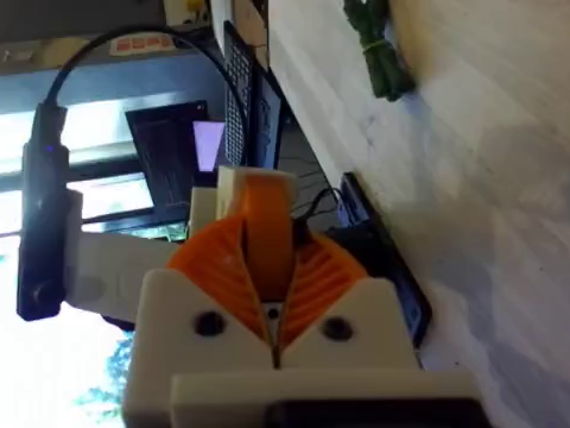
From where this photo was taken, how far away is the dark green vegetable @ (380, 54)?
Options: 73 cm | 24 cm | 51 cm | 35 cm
35 cm
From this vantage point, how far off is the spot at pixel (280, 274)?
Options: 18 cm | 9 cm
18 cm
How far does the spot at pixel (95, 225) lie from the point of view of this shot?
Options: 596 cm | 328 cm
328 cm
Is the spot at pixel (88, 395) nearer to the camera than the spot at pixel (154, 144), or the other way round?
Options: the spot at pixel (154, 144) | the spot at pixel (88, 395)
the spot at pixel (154, 144)
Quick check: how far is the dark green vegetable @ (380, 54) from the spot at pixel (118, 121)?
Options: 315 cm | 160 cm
315 cm
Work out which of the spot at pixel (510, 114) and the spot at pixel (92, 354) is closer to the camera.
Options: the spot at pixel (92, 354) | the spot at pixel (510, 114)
the spot at pixel (510, 114)
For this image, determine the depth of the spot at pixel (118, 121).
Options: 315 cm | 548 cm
315 cm
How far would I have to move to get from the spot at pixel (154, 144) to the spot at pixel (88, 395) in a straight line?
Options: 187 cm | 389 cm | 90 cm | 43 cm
187 cm
